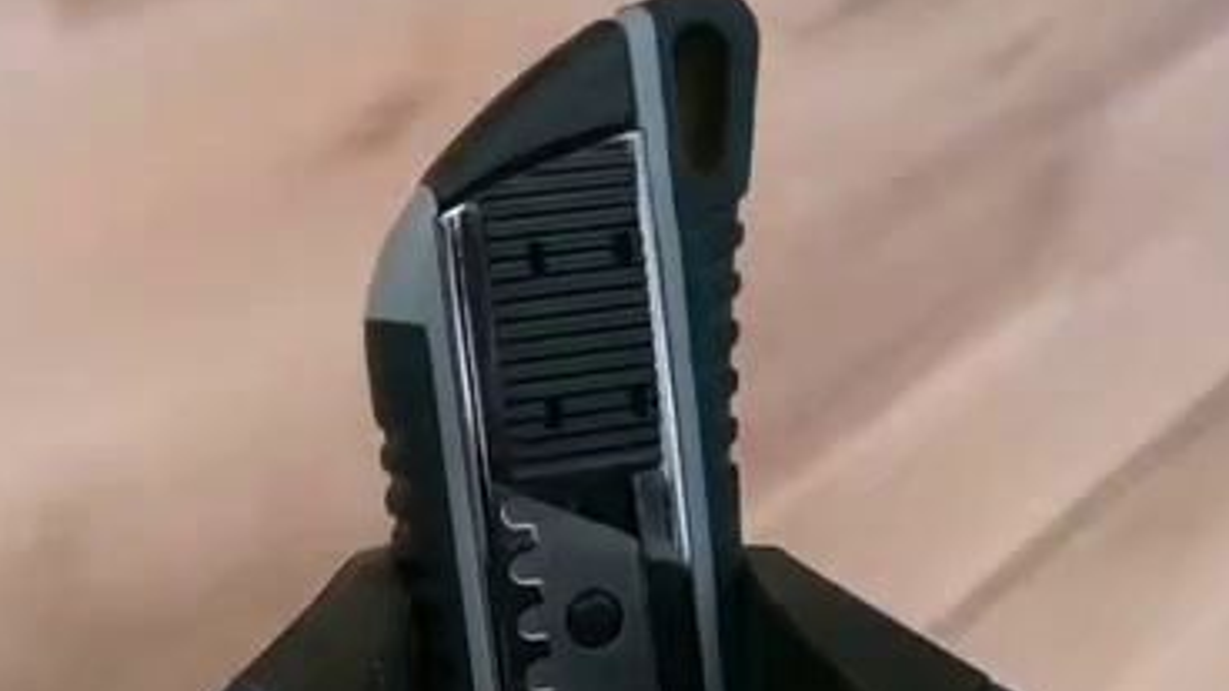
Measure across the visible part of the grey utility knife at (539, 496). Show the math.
Physical span ≈ 3.0 cm
Endpoints: (390, 498), (737, 494)
Span in the image = sqrt((737 - 390)^2 + (498 - 494)^2) = 347 px
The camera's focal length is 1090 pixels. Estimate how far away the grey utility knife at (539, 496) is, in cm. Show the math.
Distance = focal length * physical span / span in the image = 1090 * 3.0 / 347 = 9.4 cm
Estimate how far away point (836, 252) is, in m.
0.278
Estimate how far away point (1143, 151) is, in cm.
32.8
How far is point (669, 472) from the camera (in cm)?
9.2
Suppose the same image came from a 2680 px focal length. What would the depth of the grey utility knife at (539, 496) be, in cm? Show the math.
Distance = focal length * physical span / span in the image = 2680 * 3.0 / 347 = 23.2 cm
